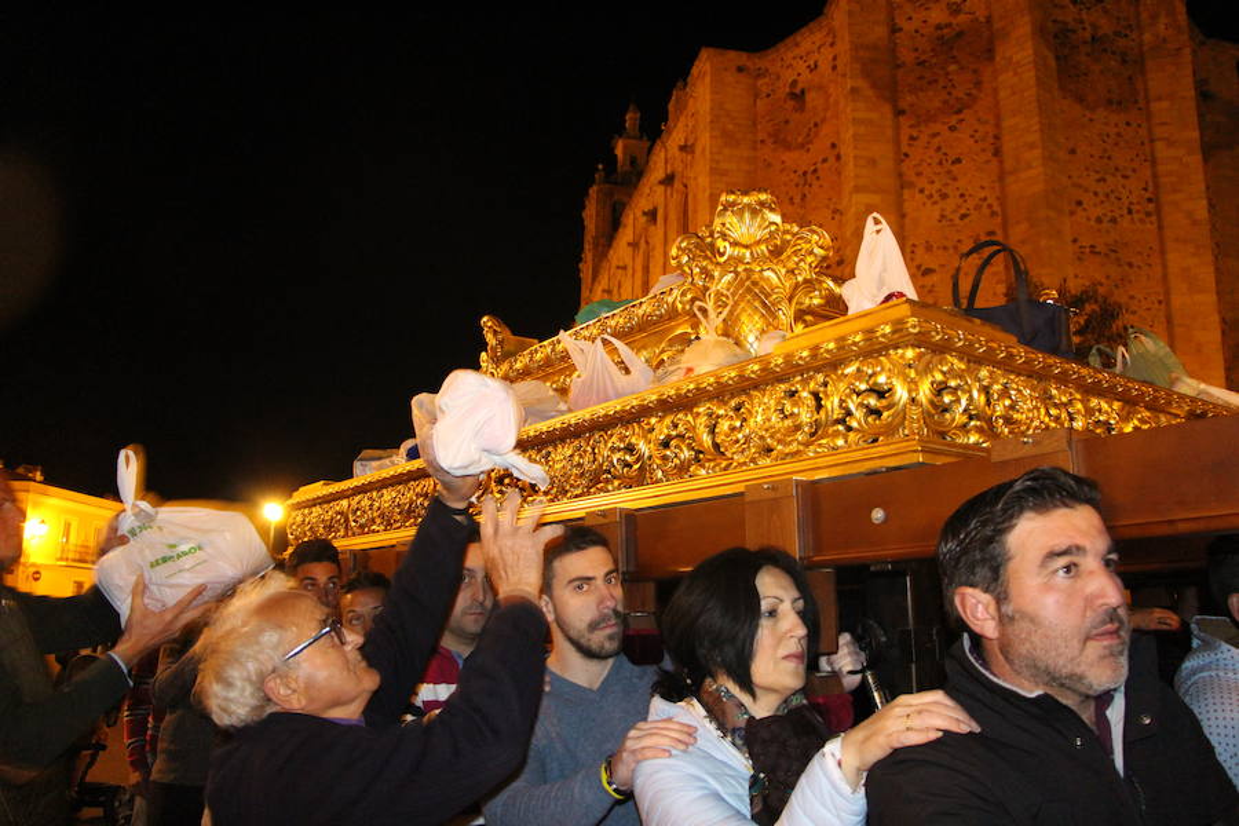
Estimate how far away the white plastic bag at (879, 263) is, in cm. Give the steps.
Opposite edges: (870, 213), (899, 299)
Real size ≈ 29.8 cm
Size in pixels = √((899 − 870)² + (299 − 213)²) = 91 px
Focal length ≈ 940 px
Distance = focal length × real size ÷ size in pixels = 940 × 29.8 ÷ 91 = 307.8 cm
